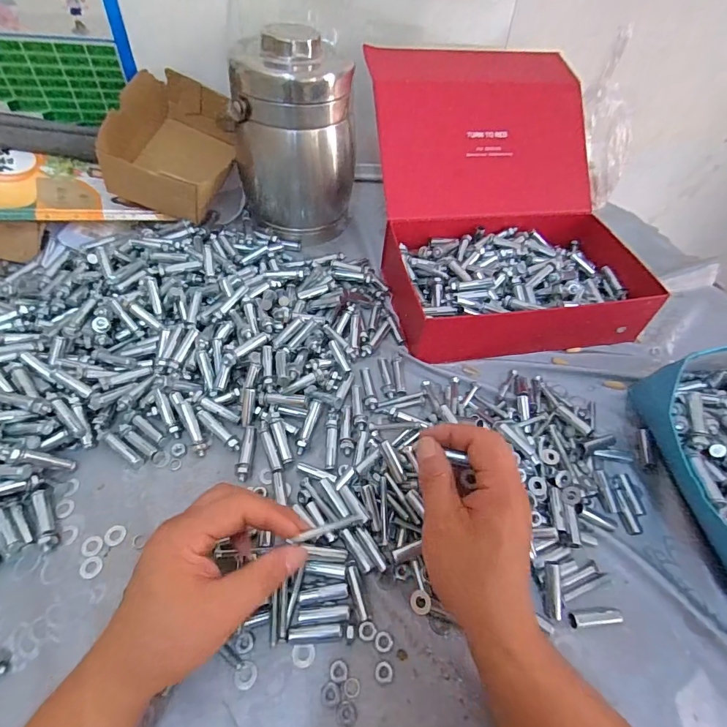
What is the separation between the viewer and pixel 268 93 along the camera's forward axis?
18.81 inches

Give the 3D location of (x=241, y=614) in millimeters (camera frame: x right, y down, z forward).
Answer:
(-73, 151, 248)

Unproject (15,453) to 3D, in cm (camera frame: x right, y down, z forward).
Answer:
(-28.8, 7.4, 34.2)

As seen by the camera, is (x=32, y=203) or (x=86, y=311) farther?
(x=32, y=203)

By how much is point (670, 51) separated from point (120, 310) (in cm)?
112.4

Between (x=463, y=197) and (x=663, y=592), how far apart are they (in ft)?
1.555

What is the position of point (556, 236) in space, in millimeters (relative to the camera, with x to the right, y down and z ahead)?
(284, -187, 608)

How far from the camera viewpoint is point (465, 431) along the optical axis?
0.294 meters

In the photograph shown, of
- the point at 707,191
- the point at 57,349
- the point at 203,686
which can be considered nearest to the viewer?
the point at 203,686

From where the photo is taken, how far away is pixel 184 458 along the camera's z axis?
0.391 meters

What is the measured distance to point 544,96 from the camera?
564 millimetres

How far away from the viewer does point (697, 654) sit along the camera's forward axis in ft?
1.046

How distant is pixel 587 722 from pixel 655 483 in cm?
26.4

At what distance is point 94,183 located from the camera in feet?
1.929

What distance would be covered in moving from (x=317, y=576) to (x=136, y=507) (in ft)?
0.555

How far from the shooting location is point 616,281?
21.06 inches

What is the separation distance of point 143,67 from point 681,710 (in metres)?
0.913

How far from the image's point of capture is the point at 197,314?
18.42 inches

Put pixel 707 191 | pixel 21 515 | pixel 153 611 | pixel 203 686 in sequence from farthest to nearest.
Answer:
pixel 707 191 → pixel 21 515 → pixel 203 686 → pixel 153 611

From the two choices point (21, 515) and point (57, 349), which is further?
point (57, 349)

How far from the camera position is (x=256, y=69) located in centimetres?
47.3

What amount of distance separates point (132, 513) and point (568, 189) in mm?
652

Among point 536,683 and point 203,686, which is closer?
point 536,683
